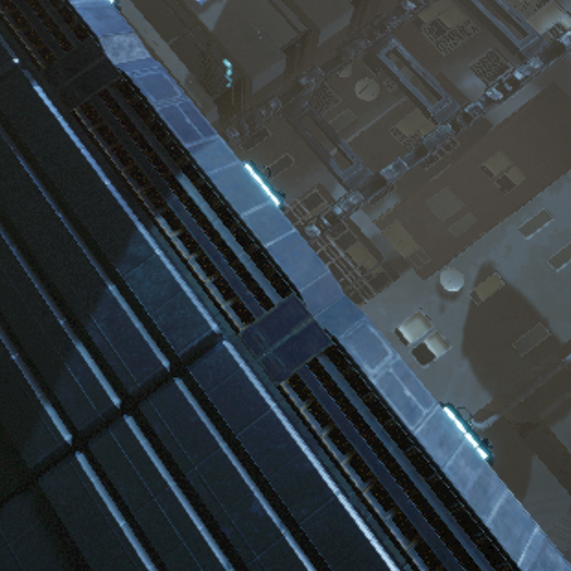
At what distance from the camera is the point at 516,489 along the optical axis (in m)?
23.2

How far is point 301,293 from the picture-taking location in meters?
9.92

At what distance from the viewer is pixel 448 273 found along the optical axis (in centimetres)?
2259

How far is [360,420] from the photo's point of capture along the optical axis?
980 centimetres

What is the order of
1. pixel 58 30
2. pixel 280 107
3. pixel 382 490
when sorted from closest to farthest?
1. pixel 382 490
2. pixel 58 30
3. pixel 280 107

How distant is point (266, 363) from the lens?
9.57 meters

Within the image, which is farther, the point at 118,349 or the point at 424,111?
the point at 424,111

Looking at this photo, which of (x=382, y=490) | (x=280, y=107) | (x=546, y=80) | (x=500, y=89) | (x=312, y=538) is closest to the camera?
(x=312, y=538)

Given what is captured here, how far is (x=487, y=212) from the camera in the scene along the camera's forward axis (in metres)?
27.9

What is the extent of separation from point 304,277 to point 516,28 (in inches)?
691

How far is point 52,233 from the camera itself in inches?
362

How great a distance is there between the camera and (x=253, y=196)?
34.3 ft

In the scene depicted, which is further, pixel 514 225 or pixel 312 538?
pixel 514 225

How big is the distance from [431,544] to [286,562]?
2.21m

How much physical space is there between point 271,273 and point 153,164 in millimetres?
2885

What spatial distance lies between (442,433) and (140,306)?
17.1 ft

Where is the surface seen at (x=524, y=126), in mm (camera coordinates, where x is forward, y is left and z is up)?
(27363, -10164, 7072)

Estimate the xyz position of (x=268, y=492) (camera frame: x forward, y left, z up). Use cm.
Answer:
(906, 33, -307)

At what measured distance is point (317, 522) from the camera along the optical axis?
348 inches

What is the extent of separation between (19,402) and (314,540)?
4.84m

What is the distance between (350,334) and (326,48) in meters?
15.8

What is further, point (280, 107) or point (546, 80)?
point (546, 80)

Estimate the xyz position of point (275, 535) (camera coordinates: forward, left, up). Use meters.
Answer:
(8.78, 0.21, -3.56)
